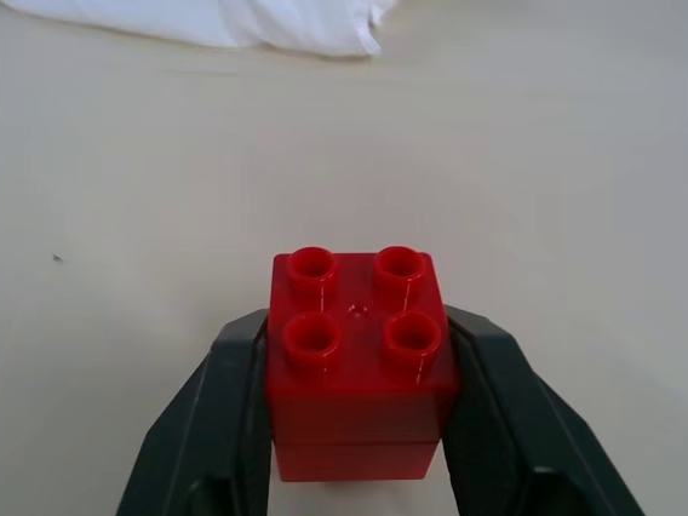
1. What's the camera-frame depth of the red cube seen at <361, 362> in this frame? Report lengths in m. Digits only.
0.075
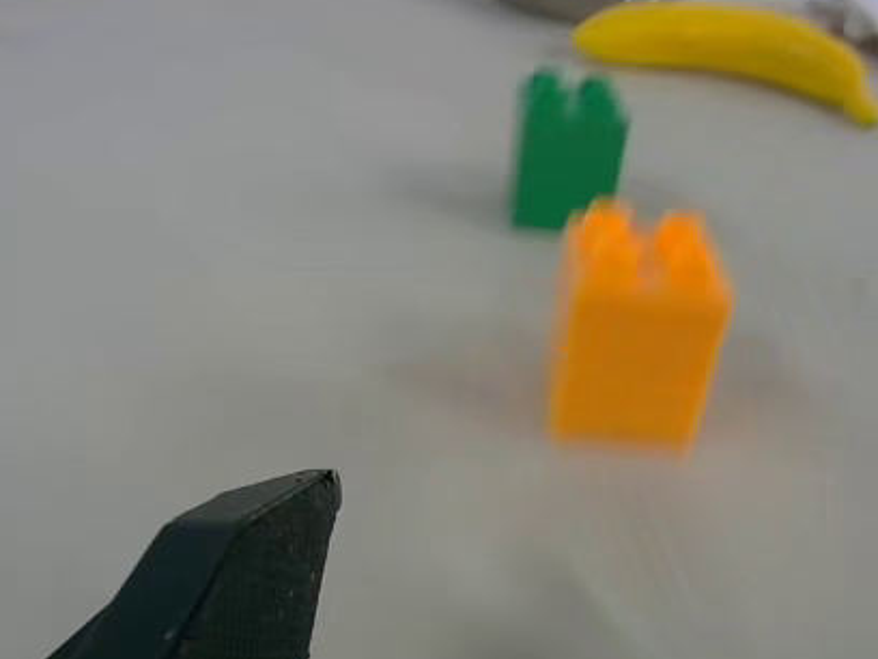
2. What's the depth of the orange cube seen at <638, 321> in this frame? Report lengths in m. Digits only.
0.180
